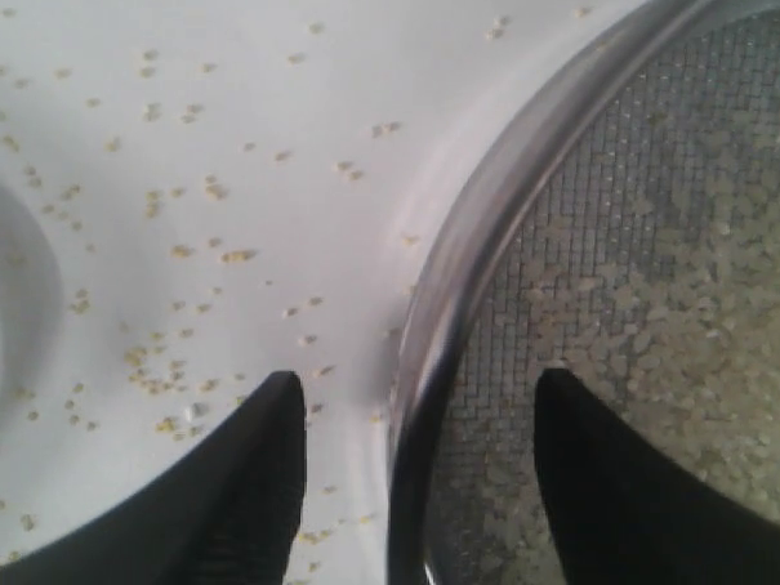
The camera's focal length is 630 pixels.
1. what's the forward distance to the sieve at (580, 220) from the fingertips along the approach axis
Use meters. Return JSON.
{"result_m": 0.028}
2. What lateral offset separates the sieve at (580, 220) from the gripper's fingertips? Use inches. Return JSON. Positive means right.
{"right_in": 1.4}
